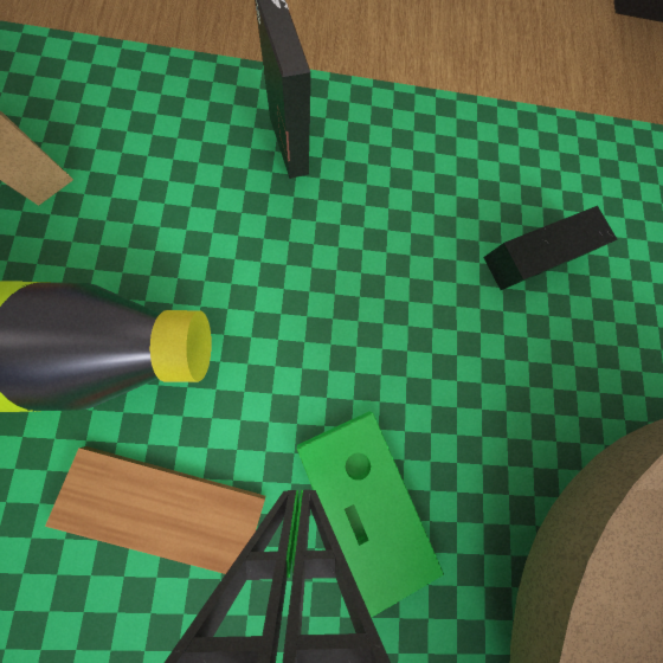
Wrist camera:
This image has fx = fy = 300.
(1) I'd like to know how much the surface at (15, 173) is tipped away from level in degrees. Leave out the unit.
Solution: 90
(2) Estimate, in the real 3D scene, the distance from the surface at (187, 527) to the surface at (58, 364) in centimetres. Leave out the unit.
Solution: 9
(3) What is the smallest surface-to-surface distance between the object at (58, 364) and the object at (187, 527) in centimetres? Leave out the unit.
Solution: 2
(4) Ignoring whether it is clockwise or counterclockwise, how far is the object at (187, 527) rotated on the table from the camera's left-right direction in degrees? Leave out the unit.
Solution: 16
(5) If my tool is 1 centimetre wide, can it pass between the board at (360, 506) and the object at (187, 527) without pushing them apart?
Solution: yep
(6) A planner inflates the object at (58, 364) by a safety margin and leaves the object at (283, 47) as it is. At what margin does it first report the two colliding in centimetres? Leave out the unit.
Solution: 9
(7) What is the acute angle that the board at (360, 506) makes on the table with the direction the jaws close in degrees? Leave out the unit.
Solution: 68
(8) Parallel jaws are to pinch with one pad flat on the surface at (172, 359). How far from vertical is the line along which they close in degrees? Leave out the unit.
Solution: 27
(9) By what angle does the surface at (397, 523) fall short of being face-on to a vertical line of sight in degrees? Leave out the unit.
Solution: 0
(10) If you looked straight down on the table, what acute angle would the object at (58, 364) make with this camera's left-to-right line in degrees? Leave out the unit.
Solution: 1
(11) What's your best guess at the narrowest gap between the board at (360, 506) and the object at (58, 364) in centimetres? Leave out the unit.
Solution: 5
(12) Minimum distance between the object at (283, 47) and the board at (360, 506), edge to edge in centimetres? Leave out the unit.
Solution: 14
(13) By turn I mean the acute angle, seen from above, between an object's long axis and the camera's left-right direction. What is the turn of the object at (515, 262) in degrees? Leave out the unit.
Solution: 23
